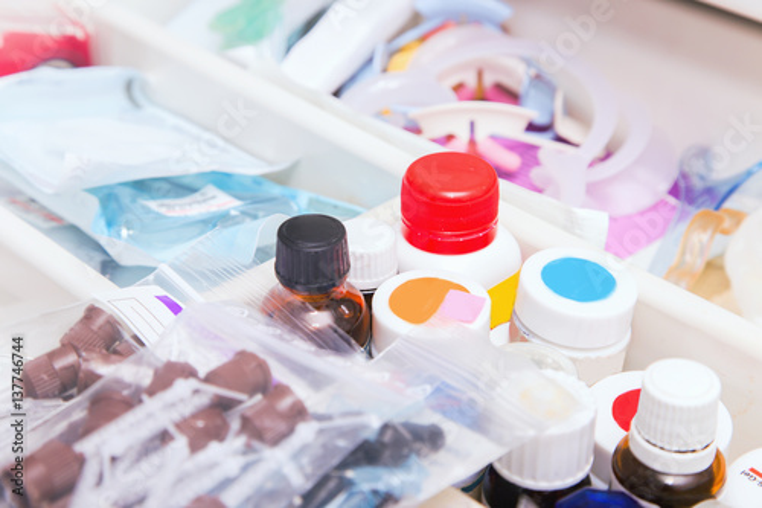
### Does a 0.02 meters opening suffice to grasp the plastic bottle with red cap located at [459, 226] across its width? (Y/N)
N.

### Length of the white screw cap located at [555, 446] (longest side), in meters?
0.032 meters.

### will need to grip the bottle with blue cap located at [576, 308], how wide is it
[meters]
0.038 meters.

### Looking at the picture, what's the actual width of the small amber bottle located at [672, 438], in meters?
0.026 meters.

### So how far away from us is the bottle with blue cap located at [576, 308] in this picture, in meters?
0.390 meters.

